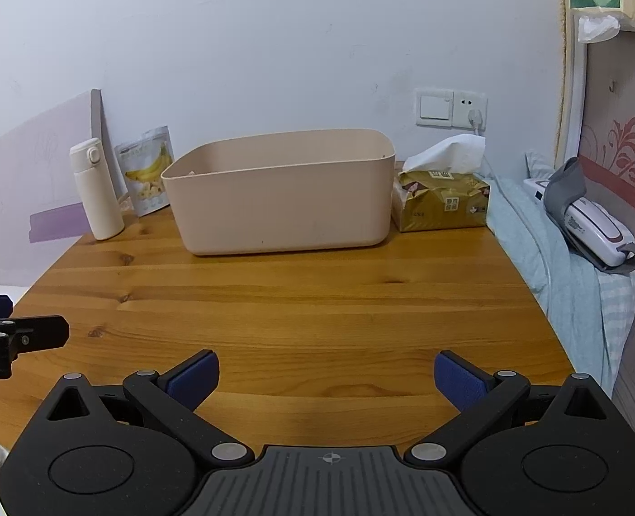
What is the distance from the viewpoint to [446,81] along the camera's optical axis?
2.122 ft

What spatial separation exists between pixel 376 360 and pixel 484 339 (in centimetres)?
10.3

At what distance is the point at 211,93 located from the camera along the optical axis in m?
0.70

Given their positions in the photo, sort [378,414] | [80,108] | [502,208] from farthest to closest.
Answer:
[80,108]
[502,208]
[378,414]

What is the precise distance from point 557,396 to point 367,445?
0.17 metres

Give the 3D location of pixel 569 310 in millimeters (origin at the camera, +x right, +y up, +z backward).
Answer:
(392, -78, -414)

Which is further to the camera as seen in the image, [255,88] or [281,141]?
[255,88]

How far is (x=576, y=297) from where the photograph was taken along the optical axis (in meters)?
0.42

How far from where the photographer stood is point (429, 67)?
634 mm

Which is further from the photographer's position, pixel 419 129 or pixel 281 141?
pixel 419 129

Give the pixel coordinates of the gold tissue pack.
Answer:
(443, 199)

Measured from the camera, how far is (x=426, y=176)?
443mm

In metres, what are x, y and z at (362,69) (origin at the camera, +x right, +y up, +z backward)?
(0.093, 0.414, -0.653)

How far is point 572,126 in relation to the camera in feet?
2.01

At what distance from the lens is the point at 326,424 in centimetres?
22.1

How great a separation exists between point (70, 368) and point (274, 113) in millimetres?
650

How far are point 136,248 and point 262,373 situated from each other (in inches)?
13.56

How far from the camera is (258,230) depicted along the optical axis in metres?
0.40
